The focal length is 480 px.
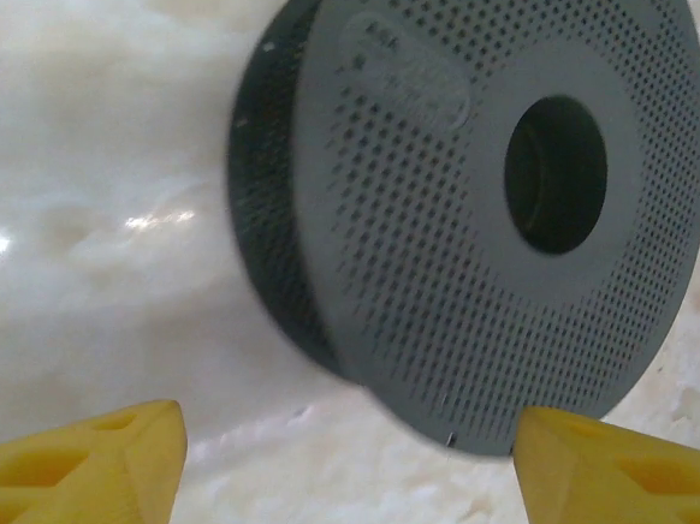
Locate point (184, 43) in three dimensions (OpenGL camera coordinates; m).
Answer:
(-0.056, 0.075, -0.159)

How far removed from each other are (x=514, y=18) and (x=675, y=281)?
5.38 inches

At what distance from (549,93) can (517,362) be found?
0.090m

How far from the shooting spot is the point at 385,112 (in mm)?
123

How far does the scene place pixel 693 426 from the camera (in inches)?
14.49

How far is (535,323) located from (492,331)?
0.068 feet

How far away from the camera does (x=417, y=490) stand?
23.4 centimetres

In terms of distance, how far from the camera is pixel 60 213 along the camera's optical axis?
0.147 m

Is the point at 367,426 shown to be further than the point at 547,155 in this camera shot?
Yes

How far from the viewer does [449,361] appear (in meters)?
0.143

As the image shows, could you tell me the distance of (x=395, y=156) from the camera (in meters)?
0.126

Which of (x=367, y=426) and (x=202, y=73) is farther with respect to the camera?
(x=367, y=426)

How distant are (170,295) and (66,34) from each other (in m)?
0.088

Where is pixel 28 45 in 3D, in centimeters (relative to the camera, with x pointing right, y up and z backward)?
(-9.6, 6.5, -13.8)

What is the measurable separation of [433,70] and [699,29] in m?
0.299

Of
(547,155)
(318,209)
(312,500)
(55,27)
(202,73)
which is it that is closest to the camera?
(318,209)

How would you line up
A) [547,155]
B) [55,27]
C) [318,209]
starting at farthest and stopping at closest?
[547,155] > [55,27] > [318,209]

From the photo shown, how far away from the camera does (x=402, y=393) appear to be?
0.446 ft

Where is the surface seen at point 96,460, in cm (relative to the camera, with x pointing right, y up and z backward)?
(-3.7, -2.9, -6.8)

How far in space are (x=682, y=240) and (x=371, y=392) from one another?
0.524 feet

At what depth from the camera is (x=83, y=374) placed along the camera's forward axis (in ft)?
0.510

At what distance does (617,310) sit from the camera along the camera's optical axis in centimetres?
18.4

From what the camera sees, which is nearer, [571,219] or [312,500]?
[571,219]
